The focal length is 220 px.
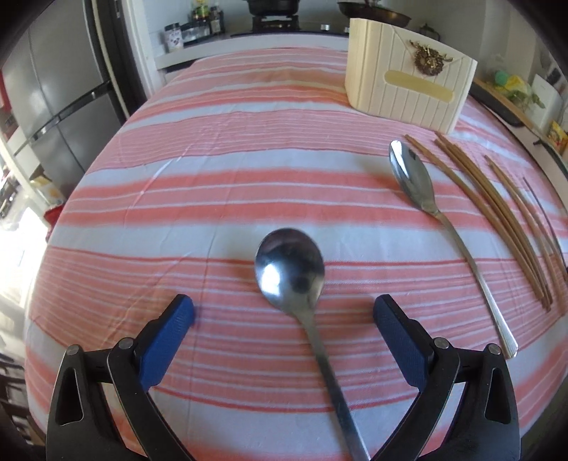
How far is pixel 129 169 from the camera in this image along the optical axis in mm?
185

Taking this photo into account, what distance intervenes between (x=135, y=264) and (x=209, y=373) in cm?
8.8

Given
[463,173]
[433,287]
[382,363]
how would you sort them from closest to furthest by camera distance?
[382,363] < [433,287] < [463,173]

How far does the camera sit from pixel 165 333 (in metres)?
0.078

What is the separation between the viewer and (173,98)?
28.4 cm

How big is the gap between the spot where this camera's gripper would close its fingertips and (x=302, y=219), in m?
0.048

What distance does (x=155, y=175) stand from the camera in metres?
0.175

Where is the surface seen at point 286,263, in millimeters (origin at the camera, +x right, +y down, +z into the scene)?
(2, 14, 107)

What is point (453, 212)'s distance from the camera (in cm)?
14.3

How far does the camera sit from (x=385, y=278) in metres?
0.117

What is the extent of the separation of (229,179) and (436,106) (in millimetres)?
263

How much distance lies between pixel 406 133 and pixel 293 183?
16.4 cm

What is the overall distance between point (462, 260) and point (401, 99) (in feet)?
0.648

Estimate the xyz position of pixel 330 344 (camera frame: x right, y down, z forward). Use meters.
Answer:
(0.025, 0.055, 0.099)

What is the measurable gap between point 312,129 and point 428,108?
161 millimetres

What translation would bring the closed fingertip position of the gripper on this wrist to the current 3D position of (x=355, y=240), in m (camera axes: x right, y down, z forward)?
(0.046, -0.031, 0.002)

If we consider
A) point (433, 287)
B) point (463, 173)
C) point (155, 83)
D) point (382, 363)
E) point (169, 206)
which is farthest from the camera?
point (155, 83)

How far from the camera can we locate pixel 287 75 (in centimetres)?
30.5

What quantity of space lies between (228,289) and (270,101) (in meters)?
0.234

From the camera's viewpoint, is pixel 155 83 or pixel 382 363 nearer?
pixel 382 363

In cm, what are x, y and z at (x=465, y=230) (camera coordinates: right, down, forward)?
(15.0, -0.4, 13.3)

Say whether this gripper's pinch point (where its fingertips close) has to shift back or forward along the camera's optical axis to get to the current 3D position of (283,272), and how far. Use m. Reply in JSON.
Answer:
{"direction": "back", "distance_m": 0.024}

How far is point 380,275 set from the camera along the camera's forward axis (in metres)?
0.119

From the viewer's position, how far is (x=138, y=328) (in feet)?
0.334

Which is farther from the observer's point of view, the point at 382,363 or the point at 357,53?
the point at 357,53

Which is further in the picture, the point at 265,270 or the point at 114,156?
the point at 114,156

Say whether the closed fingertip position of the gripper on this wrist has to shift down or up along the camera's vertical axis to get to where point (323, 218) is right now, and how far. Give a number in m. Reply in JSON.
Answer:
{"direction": "up", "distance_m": 0.045}
